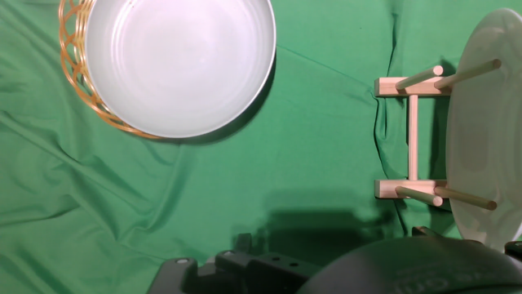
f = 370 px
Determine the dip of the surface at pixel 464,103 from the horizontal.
85°.
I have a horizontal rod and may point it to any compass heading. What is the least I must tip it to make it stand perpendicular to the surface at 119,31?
72°.
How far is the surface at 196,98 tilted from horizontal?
11°.
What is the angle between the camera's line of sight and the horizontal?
89°.
